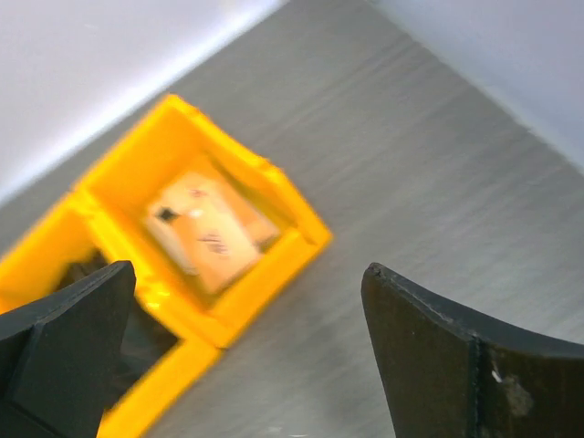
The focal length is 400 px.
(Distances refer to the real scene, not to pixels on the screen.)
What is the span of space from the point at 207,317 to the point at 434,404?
0.21 meters

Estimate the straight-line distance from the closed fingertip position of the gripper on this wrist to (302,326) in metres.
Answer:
0.17

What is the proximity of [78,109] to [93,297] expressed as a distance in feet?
1.33

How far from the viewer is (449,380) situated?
0.09 m

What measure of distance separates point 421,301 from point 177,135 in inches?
11.71

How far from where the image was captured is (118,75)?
0.43 meters

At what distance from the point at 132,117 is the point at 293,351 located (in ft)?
1.04

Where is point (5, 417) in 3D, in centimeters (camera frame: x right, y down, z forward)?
(-5.3, 3.7, 6.8)

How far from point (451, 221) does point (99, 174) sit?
0.951 ft

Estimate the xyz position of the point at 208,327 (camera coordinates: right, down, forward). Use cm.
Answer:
(-6.0, 7.7, 27.7)

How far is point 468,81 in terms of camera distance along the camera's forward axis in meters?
0.36

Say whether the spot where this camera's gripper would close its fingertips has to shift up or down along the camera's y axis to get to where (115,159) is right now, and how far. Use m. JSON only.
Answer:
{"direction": "up", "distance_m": 0.072}

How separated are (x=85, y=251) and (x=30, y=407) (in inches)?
12.36

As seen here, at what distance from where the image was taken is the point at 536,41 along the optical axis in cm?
29.8

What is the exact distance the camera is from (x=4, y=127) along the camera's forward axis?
403 mm

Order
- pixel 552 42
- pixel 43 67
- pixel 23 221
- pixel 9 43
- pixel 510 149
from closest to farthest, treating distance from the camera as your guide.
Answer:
pixel 552 42
pixel 510 149
pixel 9 43
pixel 43 67
pixel 23 221

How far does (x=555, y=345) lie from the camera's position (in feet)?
0.25

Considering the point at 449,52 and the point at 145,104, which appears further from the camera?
the point at 145,104

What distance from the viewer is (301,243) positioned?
0.970 ft

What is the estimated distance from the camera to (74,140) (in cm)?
44.4

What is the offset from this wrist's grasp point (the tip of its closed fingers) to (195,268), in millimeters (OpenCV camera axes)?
(-65, 23, 185)

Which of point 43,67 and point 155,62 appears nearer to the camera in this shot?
point 43,67

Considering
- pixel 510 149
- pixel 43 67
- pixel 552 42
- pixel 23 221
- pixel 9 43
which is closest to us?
pixel 552 42

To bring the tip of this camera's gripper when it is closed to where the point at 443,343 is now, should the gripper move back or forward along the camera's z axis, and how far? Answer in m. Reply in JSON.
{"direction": "back", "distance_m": 0.058}

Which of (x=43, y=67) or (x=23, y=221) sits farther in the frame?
(x=23, y=221)

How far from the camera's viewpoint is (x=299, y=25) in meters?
0.43

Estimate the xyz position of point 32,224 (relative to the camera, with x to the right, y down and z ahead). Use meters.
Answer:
(-0.288, 0.006, 0.409)
